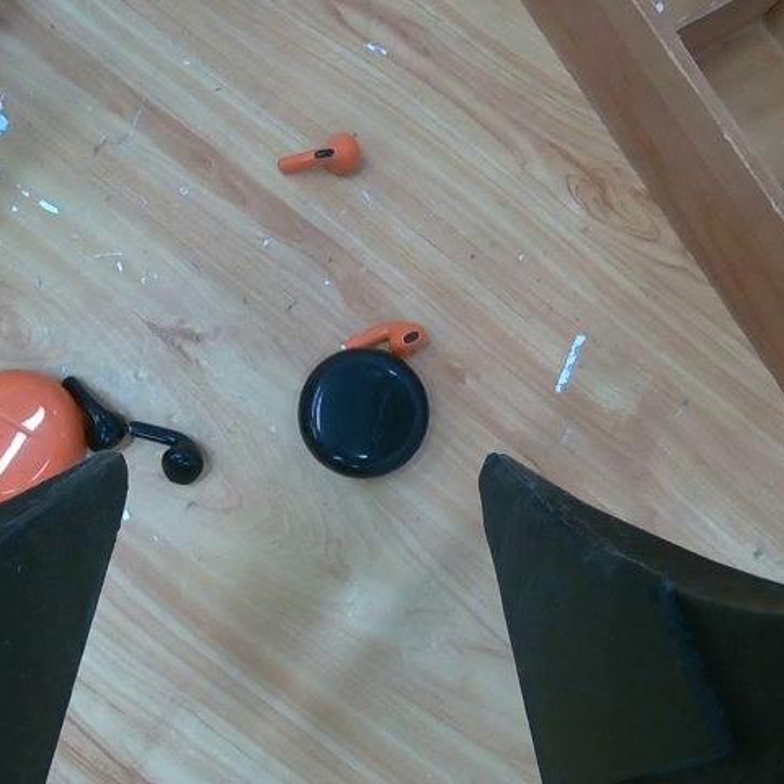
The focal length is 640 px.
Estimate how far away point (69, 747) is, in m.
0.231
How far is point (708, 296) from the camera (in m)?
0.267
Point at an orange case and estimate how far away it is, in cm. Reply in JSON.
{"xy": [13, 433], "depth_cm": 22.2}
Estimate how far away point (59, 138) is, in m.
0.258
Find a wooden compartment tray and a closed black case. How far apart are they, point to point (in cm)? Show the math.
Wooden compartment tray: pixel (693, 180), depth ≈ 24.6 cm
Closed black case: pixel (365, 412), depth ≈ 23.2 cm
Gap in the image plane ≈ 15.7 cm
Depth gap = 24.6 - 23.2 = 1.4 cm
Total distance = sqrt(gap in the image plane^2 + depth gap^2) = sqrt(15.7^2 + 1.4^2) = 15.8 cm
